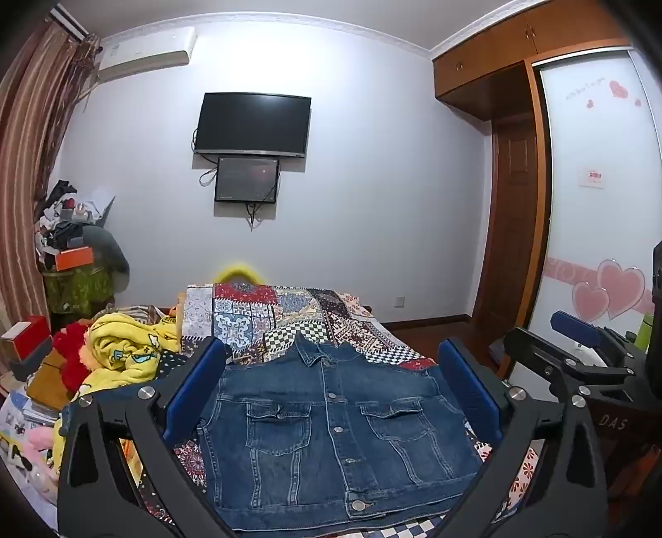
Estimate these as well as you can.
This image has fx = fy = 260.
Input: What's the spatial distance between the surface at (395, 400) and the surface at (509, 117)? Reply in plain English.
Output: Measured point to point, the surface at (395, 400) and the surface at (509, 117) are 2.45 metres apart.
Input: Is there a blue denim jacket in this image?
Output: Yes
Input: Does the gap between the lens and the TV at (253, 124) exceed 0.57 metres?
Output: Yes
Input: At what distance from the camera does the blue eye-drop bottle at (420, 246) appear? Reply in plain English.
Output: I can't find the blue eye-drop bottle in this picture.
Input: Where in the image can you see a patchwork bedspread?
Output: (290, 315)
